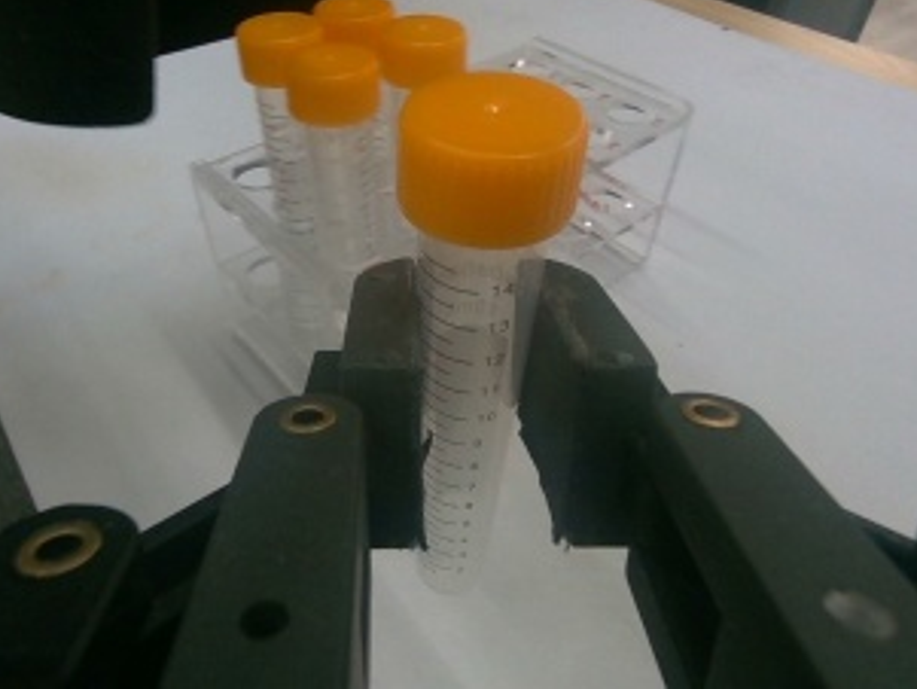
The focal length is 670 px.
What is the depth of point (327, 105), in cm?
13.9
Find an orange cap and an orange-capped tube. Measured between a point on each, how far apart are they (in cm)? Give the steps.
Orange cap: at (492, 123), depth: about 6.2 cm
Orange-capped tube: at (354, 13), depth: about 16.1 cm
Gap in the image plane: about 6.1 cm
Depth gap = 16.1 - 6.2 = 9.9 cm
Distance = sqrt(gap in the image plane^2 + depth gap^2) = sqrt(6.1^2 + 9.9^2) = 11.6 cm
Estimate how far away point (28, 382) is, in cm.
23.8
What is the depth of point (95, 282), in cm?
27.5
